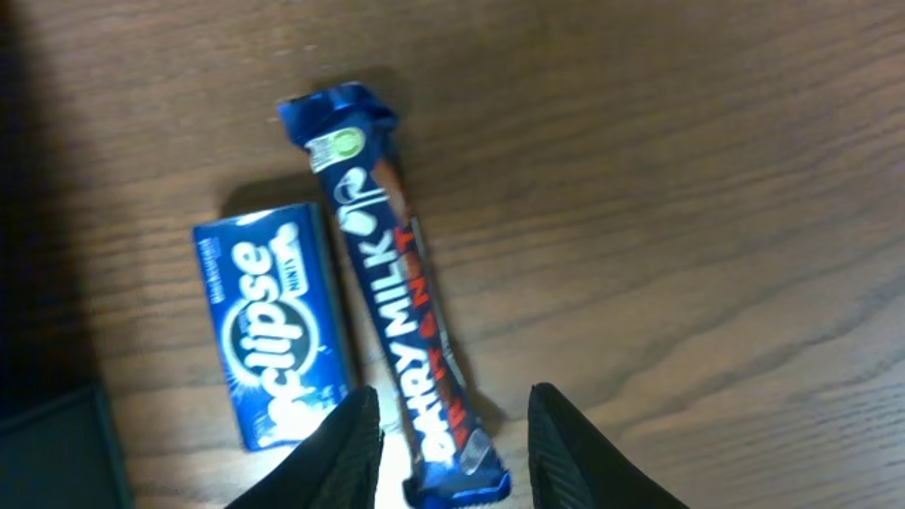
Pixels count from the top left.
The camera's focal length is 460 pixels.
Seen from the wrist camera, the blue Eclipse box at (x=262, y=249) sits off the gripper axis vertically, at 0.012m up.
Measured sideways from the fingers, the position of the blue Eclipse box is 0.059m left.
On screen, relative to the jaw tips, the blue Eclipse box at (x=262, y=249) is higher.
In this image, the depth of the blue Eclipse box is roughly 0.145m.
